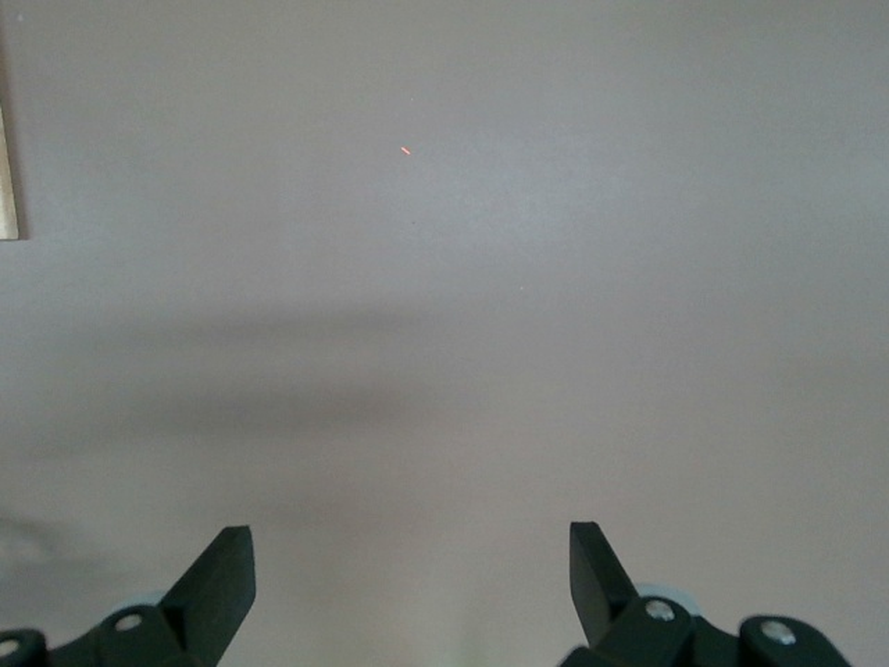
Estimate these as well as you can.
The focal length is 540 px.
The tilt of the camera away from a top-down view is 9 degrees.
